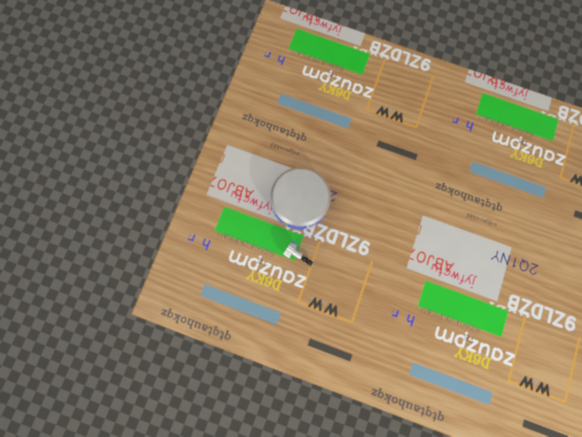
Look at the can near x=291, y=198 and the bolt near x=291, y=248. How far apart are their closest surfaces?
1.9 cm

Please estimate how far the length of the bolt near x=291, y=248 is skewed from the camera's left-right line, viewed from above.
34°

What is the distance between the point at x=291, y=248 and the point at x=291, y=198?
7.0 cm

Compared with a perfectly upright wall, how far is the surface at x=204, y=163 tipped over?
90°

